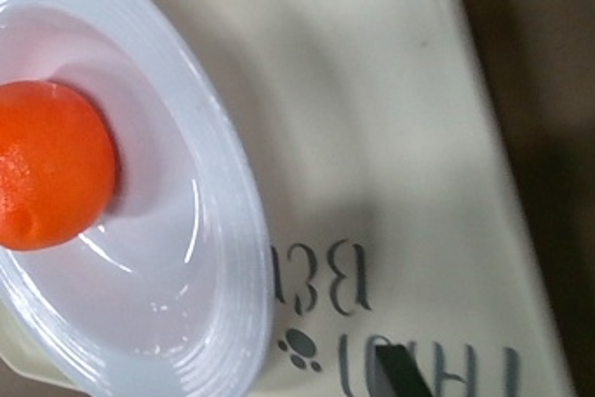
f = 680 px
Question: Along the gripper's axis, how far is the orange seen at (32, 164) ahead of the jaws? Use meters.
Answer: ~0.112 meters

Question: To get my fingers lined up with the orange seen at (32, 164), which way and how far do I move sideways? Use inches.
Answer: 2.6 inches to the left

